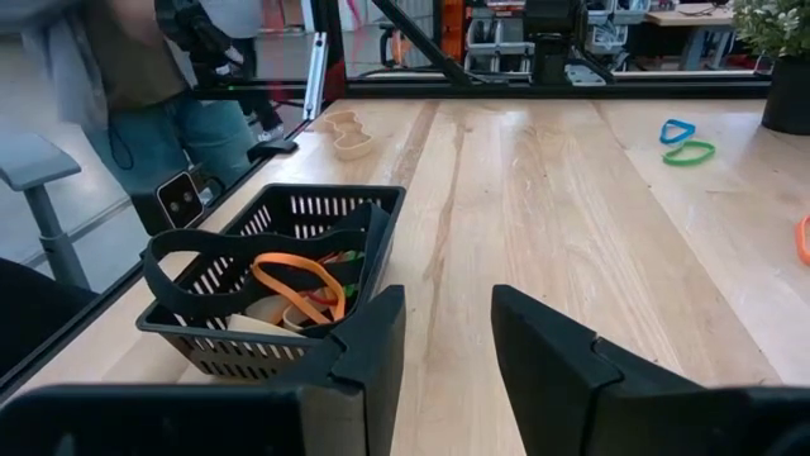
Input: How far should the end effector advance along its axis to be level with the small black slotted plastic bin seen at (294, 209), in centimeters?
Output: 21.1 cm along the approach axis.
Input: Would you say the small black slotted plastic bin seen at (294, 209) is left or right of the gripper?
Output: Left!
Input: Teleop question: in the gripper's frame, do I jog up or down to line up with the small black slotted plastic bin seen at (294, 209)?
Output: Go down.
